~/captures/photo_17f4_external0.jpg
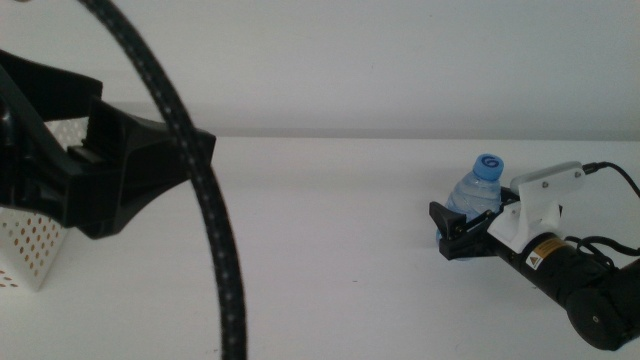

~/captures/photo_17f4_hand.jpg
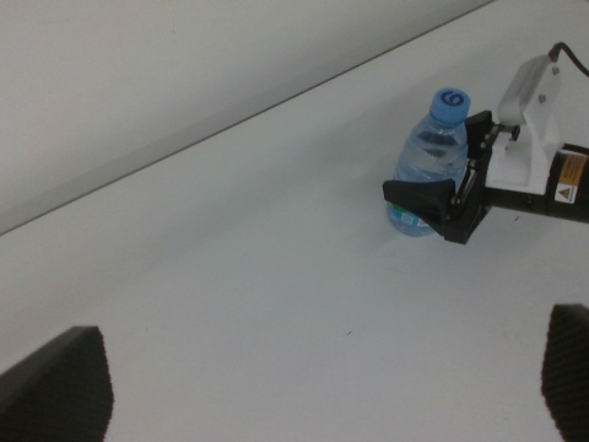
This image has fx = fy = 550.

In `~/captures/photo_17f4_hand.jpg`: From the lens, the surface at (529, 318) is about 20 inches away.
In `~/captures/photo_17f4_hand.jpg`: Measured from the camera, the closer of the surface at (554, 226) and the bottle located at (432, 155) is the bottle located at (432, 155).
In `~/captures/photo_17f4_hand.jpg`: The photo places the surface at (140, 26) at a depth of 23 inches.
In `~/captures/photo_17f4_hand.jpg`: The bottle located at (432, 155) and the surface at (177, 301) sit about 11 inches from each other.
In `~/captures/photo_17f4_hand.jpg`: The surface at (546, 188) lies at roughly 18 inches from the camera.
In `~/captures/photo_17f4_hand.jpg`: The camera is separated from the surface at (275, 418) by 18 inches.
